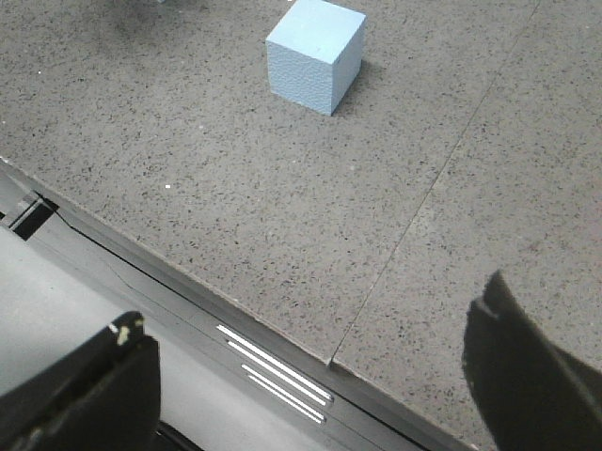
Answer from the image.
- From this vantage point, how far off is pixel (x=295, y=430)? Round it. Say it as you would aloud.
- One hundred nine centimetres
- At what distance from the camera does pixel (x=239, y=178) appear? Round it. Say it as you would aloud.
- Thirty-seven centimetres
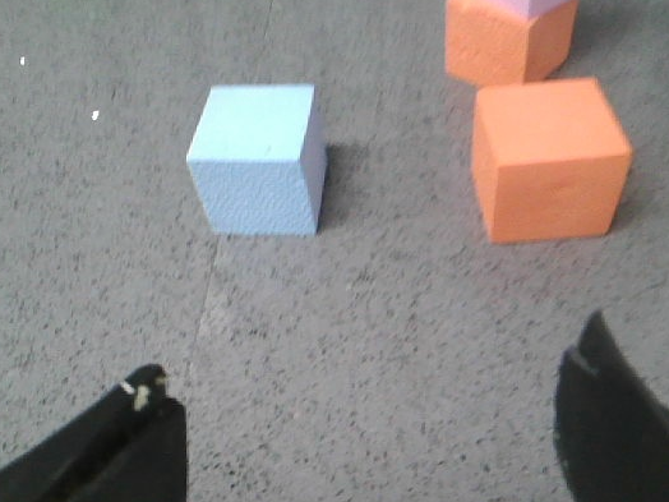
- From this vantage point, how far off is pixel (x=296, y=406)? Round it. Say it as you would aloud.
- Twenty-nine centimetres
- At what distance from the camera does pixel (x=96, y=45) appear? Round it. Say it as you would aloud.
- Fifty-one centimetres
